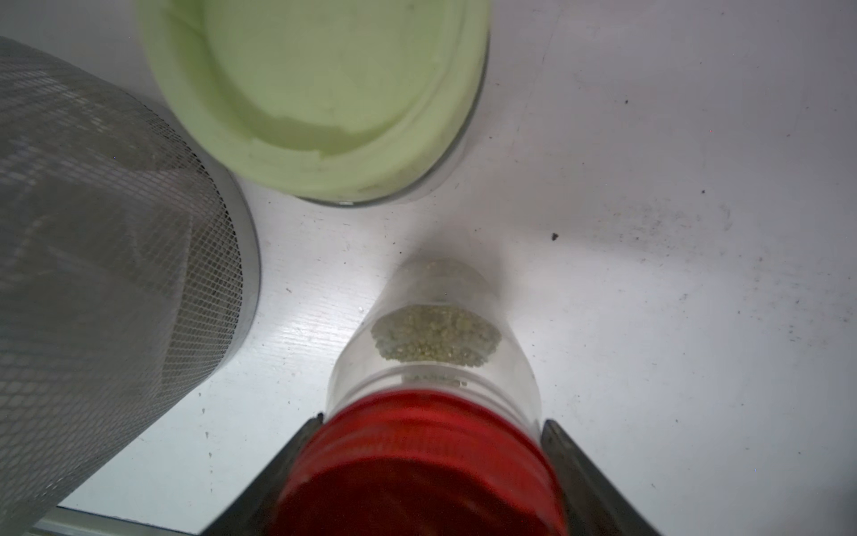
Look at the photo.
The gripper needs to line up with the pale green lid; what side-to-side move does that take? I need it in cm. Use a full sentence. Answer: Seen from the wrist camera, the pale green lid is offset from the fingertips by 2.7 cm to the left.
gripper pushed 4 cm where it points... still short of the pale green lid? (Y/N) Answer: N
